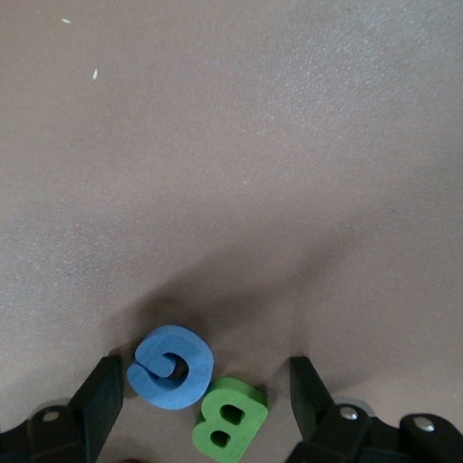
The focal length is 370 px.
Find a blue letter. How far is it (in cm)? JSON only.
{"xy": [170, 367], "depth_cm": 14.6}
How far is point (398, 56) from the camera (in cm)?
12.8
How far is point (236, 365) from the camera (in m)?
0.149
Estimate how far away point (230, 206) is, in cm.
13.9
